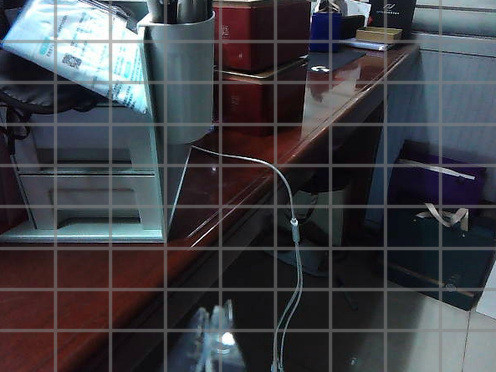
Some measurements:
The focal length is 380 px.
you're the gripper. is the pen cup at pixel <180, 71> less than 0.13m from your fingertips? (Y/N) N.
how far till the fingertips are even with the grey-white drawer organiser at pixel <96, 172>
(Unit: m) 0.214m.
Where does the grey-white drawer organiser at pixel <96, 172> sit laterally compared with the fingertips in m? Left 0.121m.
